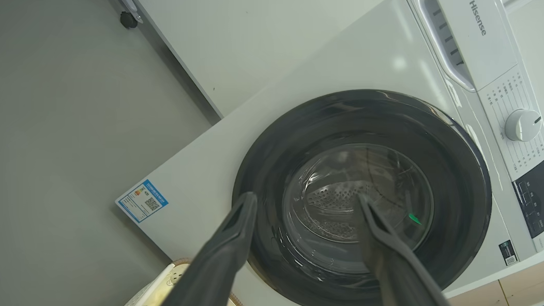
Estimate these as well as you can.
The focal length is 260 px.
<question>Let me know whether the white dial exceeds 42 mm in width.
(1) No
(2) Yes</question>
<answer>2</answer>
<question>Give me the range from the camera to the white dial.
(1) 207 mm
(2) 423 mm</question>
<answer>2</answer>
